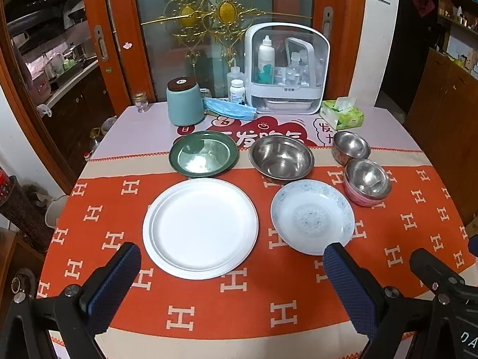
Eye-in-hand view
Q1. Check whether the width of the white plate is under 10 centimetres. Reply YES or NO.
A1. NO

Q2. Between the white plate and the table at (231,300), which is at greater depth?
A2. The white plate

